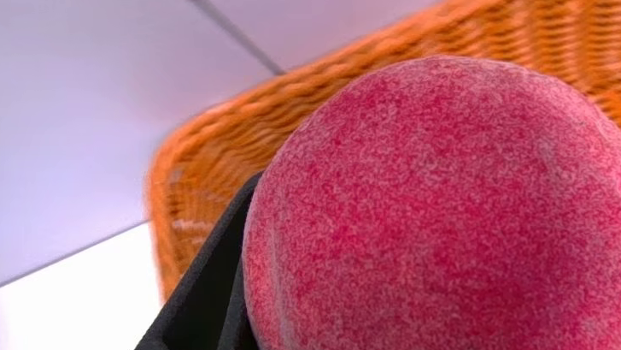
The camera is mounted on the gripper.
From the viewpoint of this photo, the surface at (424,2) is 25.6 cm away.
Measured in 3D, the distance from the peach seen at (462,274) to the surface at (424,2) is 21.2 cm.
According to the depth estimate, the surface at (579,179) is 7.1 cm from the camera.
